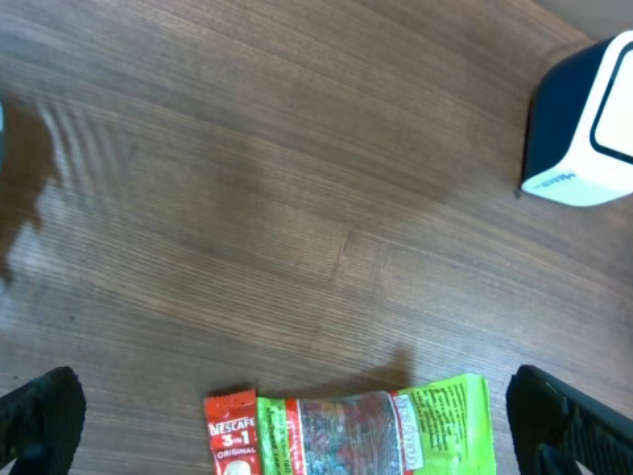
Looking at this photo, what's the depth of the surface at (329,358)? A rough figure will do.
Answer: That's 32 cm.
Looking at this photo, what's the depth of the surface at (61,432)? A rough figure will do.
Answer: That's 8 cm.
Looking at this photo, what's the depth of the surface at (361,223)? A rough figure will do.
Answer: That's 34 cm.
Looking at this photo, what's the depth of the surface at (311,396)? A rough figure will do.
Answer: That's 31 cm.
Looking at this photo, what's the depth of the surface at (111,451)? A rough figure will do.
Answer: That's 26 cm.
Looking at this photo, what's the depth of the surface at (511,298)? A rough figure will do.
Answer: That's 38 cm.
